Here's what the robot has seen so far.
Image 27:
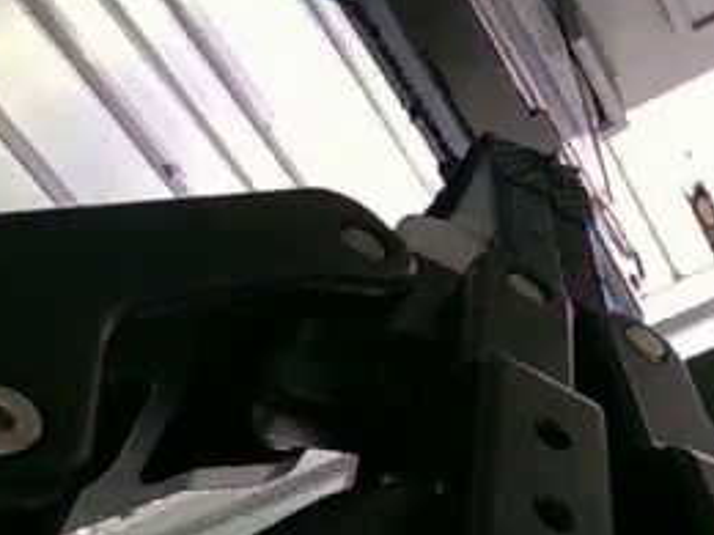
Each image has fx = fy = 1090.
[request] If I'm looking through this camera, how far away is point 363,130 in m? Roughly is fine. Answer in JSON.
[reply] {"value_m": 0.38}
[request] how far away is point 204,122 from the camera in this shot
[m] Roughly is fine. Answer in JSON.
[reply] {"value_m": 0.38}
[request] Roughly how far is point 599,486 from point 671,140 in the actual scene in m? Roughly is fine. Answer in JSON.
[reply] {"value_m": 0.31}
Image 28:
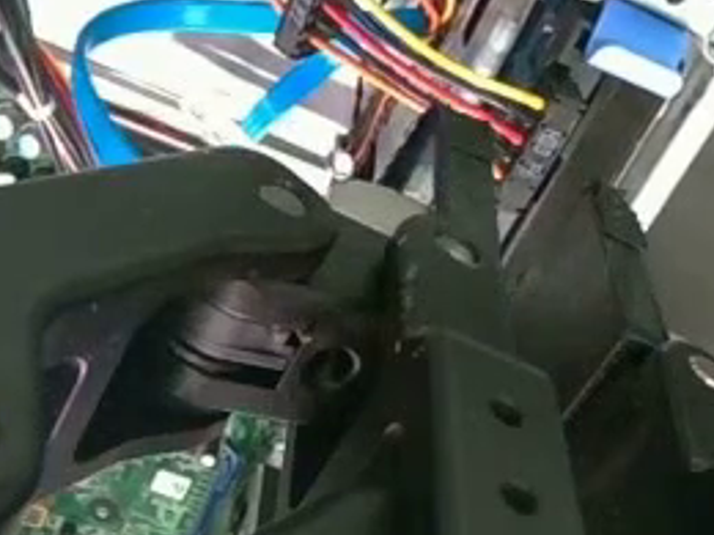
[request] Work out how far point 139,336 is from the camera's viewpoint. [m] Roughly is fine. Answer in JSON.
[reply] {"value_m": 0.10}
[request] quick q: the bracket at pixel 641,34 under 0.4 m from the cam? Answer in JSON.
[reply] {"value": true}
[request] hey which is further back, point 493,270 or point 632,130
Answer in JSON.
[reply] {"value": "point 632,130"}
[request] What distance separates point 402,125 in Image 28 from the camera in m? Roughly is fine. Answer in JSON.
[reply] {"value_m": 0.26}
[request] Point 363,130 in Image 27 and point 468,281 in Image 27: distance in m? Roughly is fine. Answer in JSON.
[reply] {"value_m": 0.26}
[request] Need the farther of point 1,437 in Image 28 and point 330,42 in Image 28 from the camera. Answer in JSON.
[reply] {"value": "point 330,42 in Image 28"}
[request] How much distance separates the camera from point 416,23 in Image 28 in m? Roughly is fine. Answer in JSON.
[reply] {"value_m": 0.24}
